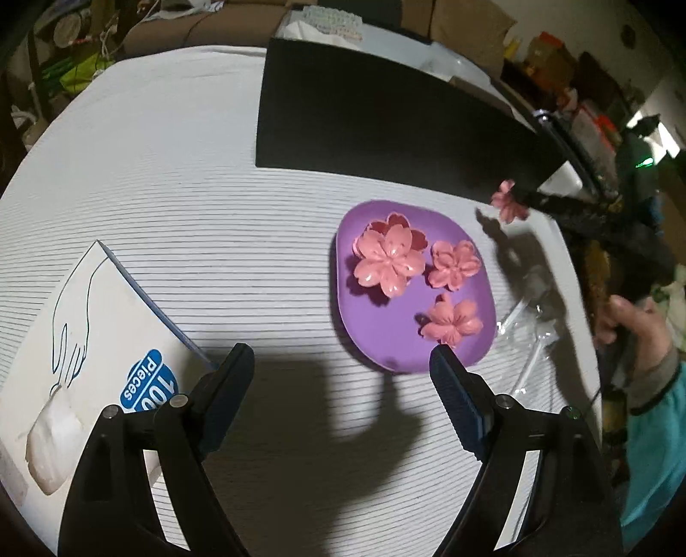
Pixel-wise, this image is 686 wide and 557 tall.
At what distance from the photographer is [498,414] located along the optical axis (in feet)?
0.208

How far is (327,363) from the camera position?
15.6cm

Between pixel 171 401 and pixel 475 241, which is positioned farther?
pixel 475 241

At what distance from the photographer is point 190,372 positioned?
0.111 metres

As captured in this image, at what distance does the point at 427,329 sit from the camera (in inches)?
6.51

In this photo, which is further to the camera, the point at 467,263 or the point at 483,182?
the point at 483,182

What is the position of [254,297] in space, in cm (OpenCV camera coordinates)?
(-5.4, 1.3, 16.1)

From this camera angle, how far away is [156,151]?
187 millimetres

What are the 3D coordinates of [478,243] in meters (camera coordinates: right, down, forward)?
(0.141, -0.034, 0.245)

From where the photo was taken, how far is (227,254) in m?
0.168

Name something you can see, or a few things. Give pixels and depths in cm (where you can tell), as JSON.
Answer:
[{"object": "purple dish", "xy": [365, 334], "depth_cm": 16.7}, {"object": "white glove box", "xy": [86, 343]}]

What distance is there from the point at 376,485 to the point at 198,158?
0.947 feet

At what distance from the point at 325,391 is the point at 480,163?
9.66 inches

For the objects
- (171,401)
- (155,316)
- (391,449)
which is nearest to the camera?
(171,401)

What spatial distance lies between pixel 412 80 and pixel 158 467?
11.21 inches

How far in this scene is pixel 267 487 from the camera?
112 mm

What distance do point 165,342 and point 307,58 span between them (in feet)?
0.607

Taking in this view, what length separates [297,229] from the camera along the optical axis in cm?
19.1
